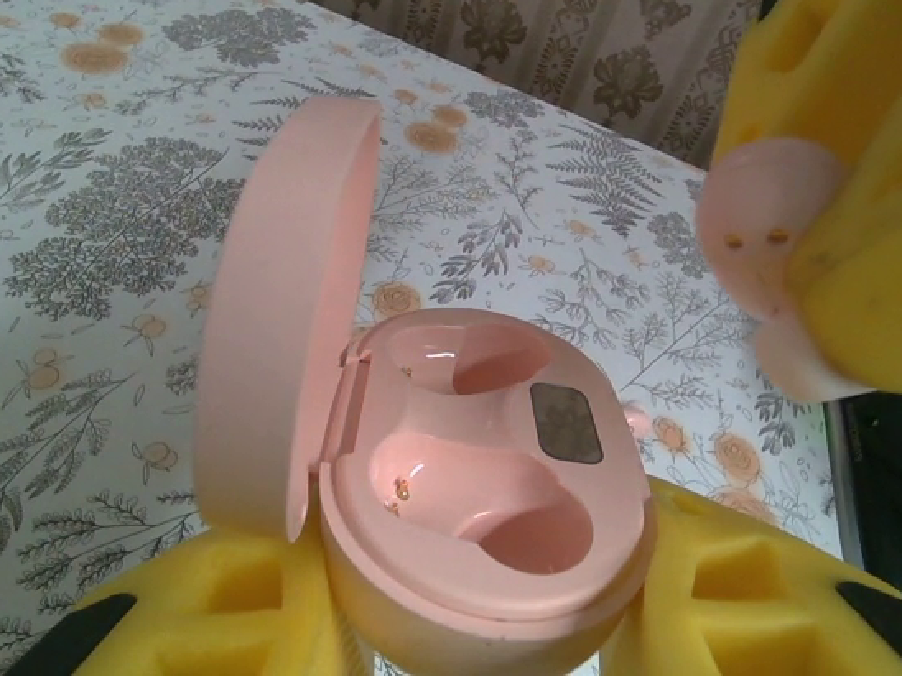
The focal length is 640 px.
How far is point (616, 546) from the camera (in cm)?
6.7
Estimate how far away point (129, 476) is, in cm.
24.9
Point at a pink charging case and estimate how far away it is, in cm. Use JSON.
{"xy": [463, 446], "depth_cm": 7.8}
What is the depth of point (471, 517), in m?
0.075
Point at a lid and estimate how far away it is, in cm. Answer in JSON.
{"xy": [285, 293], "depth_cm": 5.4}
